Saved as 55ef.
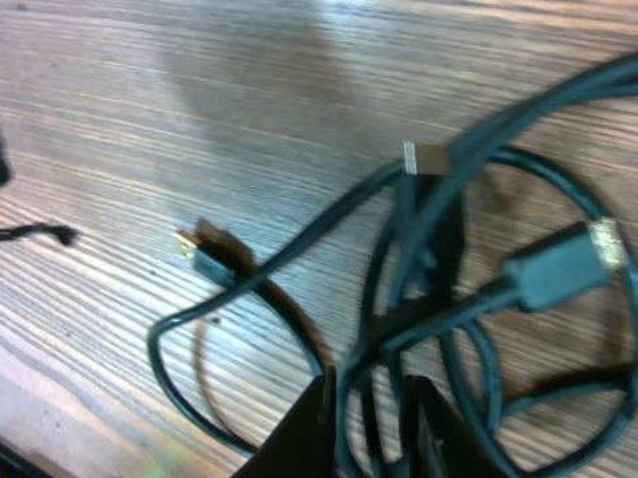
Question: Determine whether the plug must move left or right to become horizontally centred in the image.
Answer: left

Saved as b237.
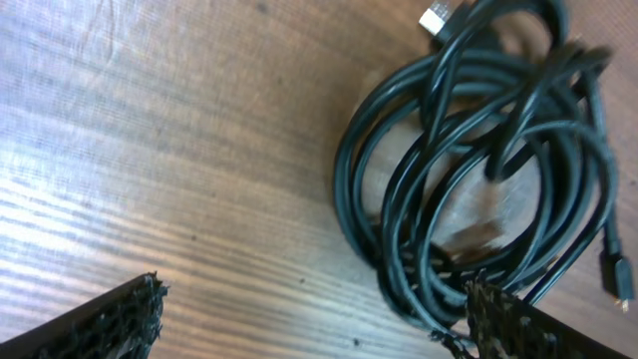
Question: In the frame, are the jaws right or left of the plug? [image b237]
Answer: left

